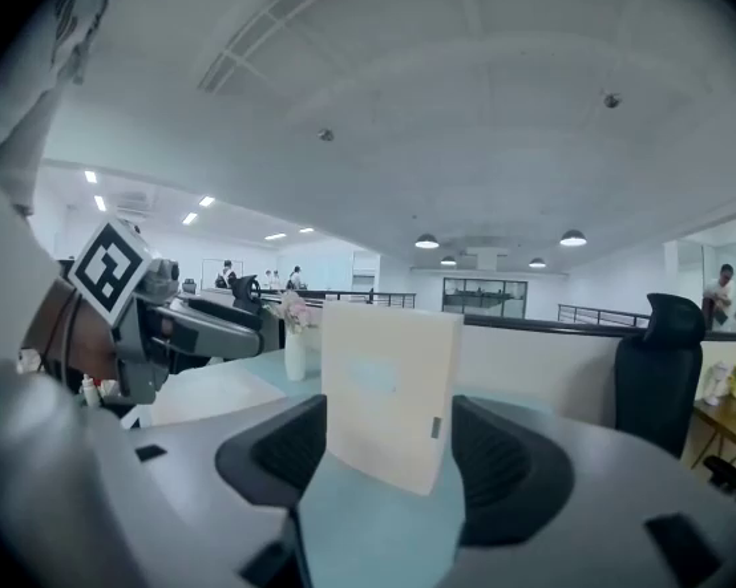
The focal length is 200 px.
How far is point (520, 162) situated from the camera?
255.9 centimetres

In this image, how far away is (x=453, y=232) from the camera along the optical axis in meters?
5.867

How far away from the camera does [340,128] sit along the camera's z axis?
2.526m

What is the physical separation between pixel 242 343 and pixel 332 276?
6.272 m

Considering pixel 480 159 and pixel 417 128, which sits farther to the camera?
pixel 480 159

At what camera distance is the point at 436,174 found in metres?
3.399

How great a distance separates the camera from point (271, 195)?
9.157 feet

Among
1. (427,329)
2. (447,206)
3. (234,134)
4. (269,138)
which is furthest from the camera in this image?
(447,206)

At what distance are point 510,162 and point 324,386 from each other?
4.277 m

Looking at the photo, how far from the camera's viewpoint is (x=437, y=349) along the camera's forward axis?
0.815 feet

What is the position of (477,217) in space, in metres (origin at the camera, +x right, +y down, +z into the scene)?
(2.901, -2.091, 4.680)

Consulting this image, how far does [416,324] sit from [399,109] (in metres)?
3.217

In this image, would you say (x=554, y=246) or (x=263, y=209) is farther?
(x=554, y=246)

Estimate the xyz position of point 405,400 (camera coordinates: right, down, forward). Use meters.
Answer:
(0.054, 0.158, 0.271)

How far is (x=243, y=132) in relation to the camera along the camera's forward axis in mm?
2040

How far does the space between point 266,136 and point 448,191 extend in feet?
11.734

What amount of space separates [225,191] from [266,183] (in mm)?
616

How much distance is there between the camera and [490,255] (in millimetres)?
5612

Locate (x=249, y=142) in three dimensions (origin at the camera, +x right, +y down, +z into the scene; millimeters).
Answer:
(-1665, -2044, 2166)

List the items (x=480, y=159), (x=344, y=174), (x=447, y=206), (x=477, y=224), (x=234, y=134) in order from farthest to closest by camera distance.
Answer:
(x=477, y=224)
(x=447, y=206)
(x=344, y=174)
(x=480, y=159)
(x=234, y=134)

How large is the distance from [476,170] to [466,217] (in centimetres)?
183.7

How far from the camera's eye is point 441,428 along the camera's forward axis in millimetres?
241

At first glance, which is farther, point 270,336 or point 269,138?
point 269,138
